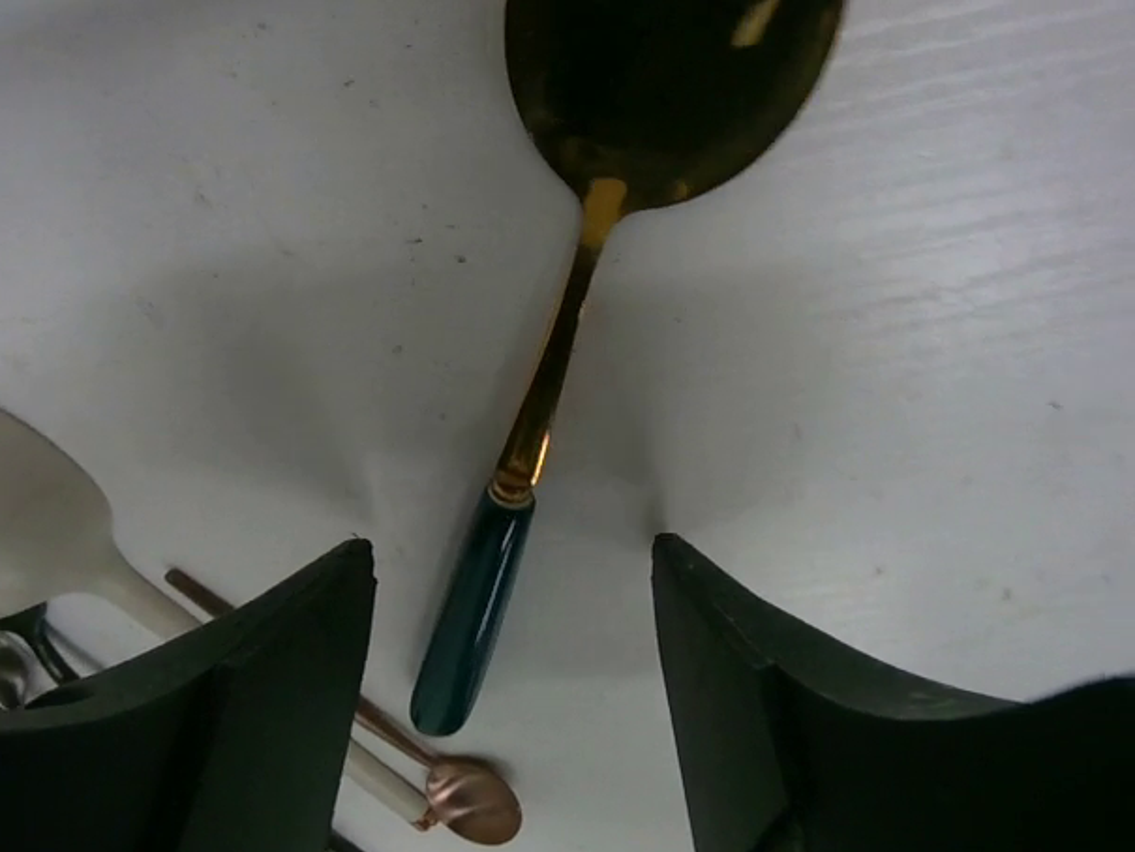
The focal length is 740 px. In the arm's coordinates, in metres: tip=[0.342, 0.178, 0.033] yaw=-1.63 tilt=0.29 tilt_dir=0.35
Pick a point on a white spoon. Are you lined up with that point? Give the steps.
White spoon: pixel (10, 507)
Spot straight below the gripper: (514, 541)
Gap right in the picture ≈ -0.102 m
Gap up in the picture ≈ 0.009 m
Picture right, in the arm's axes = (cos(yaw), sin(yaw)) = (cos(-1.63), sin(-1.63)) = (-0.059, -0.998)
Picture up, in the arm's axes = (-sin(yaw), cos(yaw)) = (0.998, -0.059)
Move = gap right × picture right + gap up × picture up = -0.102 × (-0.059, -0.998) + 0.009 × (0.998, -0.059) = (0.015, 0.101) m
Goal = tip + move = (0.342, 0.178) + (0.015, 0.101) = (0.357, 0.279) m
Distance to move = √(0.015² + 0.101²) = 0.102 m
Lined up (within 0.02 m)? 0.102 ≥ 0.02, so no
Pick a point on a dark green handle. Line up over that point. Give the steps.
Dark green handle: pixel (469, 629)
Spot straight below the gripper: (514, 541)
Gap right in the picture ≈ -0.011 m
Gap up in the picture ≈ -0.025 m
Picture right, in the arm's axes = (cos(yaw), sin(yaw)) = (cos(-1.63), sin(-1.63)) = (-0.059, -0.998)
Picture up, in the arm's axes = (-sin(yaw), cos(yaw)) = (0.998, -0.059)
Move = gap right × picture right + gap up × picture up = -0.011 × (-0.059, -0.998) + (-0.025) × (0.998, -0.059) = (-0.024, 0.012) m
Goal = tip + move = (0.342, 0.178) + (-0.024, 0.012) = (0.318, 0.190) m
Distance to move = √((-0.024)² + 0.012²) = 0.027 m
Already lined up (within 0.02 m)? 0.027 ≥ 0.02, so no
